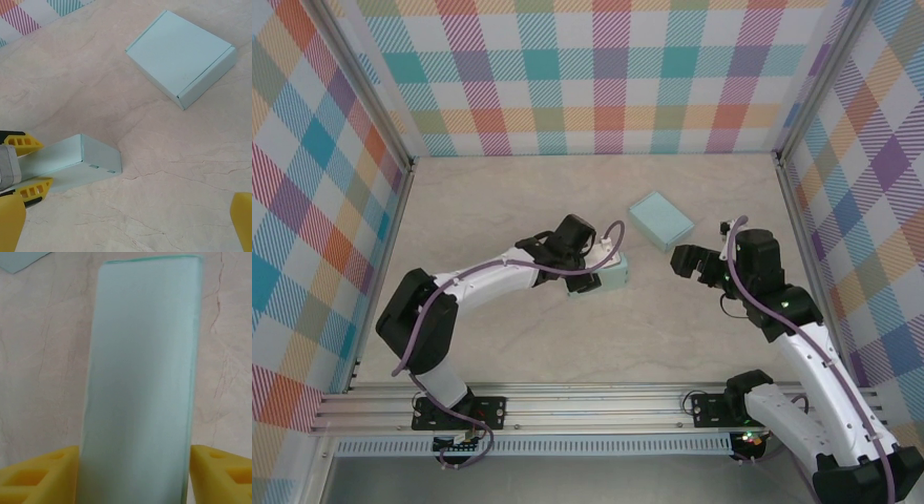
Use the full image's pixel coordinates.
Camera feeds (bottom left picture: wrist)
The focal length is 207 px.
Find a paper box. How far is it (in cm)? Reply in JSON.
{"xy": [139, 383], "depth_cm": 7.7}
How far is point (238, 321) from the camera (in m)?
0.162
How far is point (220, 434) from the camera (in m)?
0.160
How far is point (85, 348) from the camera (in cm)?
19.7
